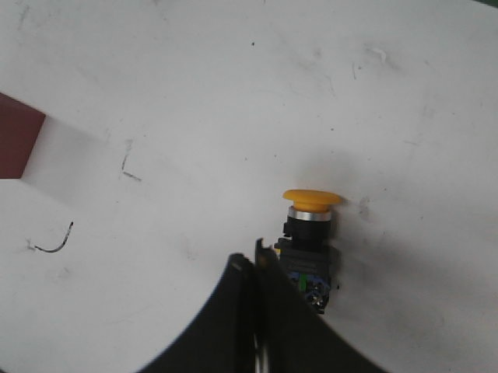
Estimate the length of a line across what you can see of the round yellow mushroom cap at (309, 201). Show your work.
Real size ≈ 3.5 cm
Edge pixels: (292, 201), (341, 201)
Size in pixels = 341 − 292 = 49 px
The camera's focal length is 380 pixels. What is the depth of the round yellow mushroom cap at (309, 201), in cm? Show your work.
Depth = focal length × real size / size in pixels = 380 × 3.5 / 49 = 27.1 cm
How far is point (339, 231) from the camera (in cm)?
27.4
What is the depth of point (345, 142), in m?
0.274
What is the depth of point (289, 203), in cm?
28.2
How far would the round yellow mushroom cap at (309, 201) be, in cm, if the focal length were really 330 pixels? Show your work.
Depth = focal length × real size / size in pixels = 330 × 3.5 / 49 = 23.6 cm
